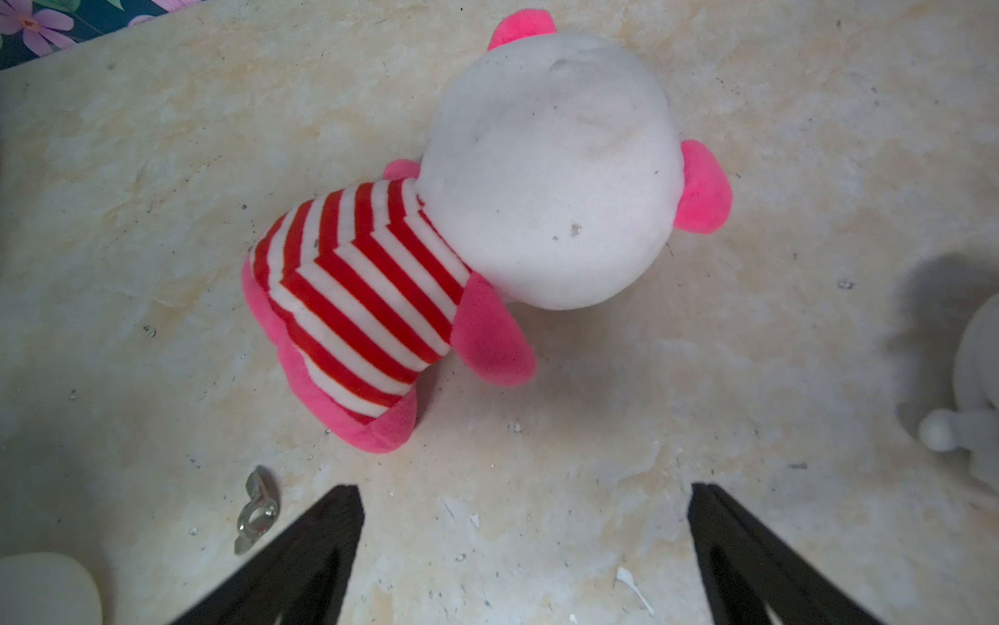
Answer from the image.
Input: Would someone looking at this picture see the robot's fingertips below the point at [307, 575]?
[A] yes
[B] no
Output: B
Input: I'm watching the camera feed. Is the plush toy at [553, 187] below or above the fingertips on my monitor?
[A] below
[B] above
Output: B
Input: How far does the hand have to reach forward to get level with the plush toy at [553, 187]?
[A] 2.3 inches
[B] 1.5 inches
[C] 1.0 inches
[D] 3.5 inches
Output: A
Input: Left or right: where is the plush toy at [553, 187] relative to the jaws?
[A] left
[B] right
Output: B
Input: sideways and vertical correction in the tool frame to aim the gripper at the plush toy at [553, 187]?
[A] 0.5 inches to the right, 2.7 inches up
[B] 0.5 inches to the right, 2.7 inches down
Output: A
